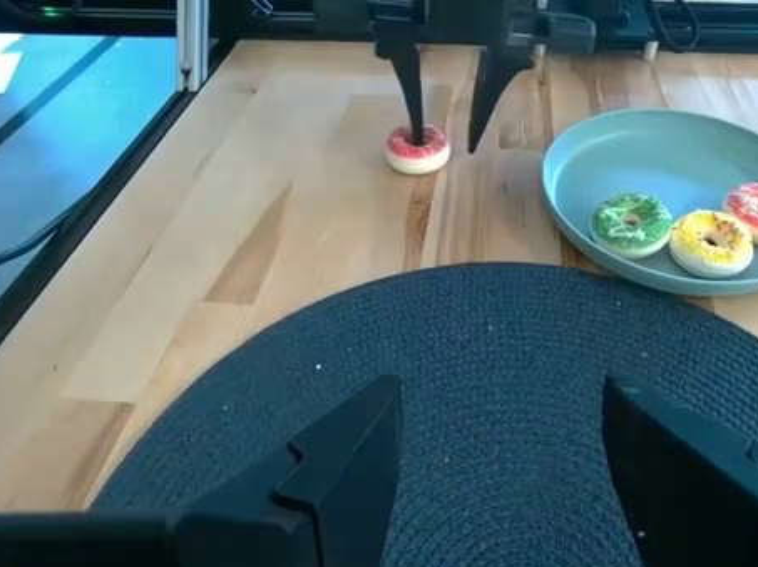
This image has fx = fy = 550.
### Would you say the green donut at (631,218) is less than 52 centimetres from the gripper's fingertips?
Yes.

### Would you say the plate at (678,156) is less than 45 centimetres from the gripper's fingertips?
Yes.

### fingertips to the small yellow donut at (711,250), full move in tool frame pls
Right: 13.7 centimetres, down: 2.6 centimetres and forward: 21.1 centimetres.

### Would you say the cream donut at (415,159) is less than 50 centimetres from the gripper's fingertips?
Yes.

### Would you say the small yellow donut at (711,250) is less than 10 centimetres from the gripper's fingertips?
No.

